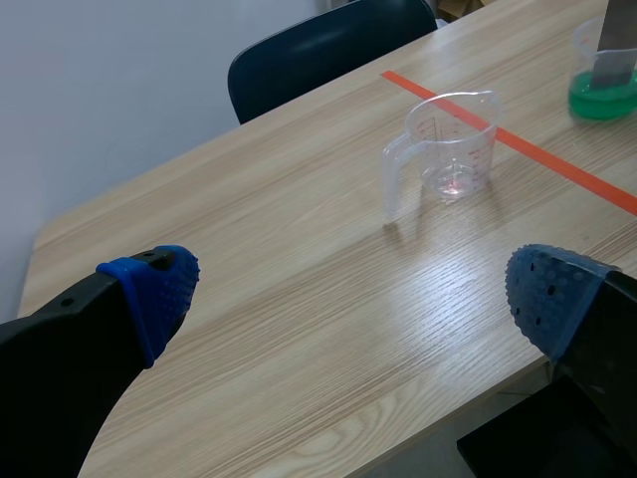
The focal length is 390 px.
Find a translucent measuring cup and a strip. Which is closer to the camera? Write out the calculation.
Translucent measuring cup: at (439, 133), depth ≈ 44.1 cm
Strip: at (598, 186), depth ≈ 38.4 cm
Comparison: 38.4 < 44.1
Closer: strip
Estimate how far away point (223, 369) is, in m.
0.364
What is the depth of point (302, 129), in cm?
62.9
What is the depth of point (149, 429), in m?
0.342
